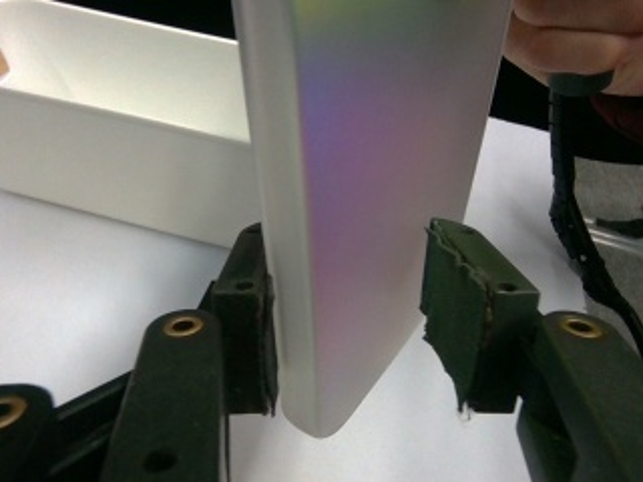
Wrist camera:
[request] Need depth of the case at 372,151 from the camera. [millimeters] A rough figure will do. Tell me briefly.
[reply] It's roughly 91 mm from the lens.
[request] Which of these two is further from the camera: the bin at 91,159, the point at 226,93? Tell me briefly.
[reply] The point at 226,93 is the farther one.
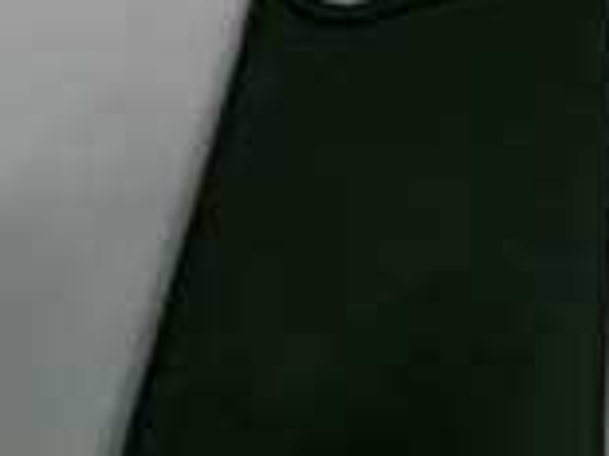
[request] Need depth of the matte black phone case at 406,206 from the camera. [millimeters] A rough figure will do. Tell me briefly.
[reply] It's roughly 160 mm from the lens.
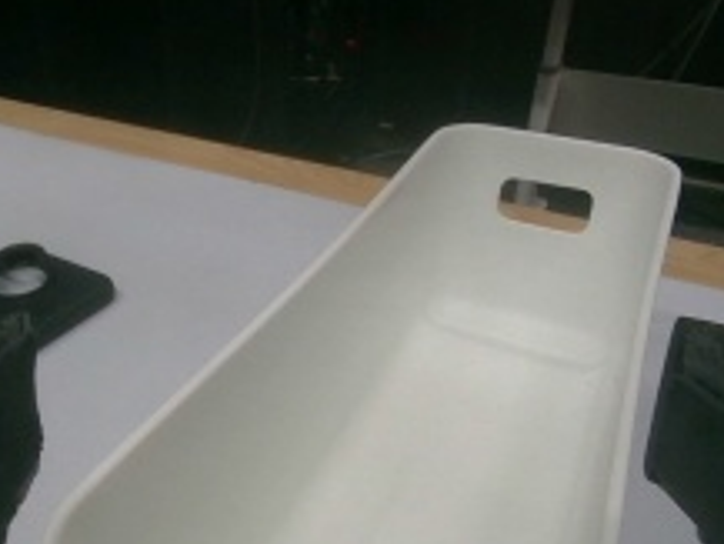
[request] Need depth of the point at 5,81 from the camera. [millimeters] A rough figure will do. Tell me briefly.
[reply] It's roughly 1516 mm from the lens.
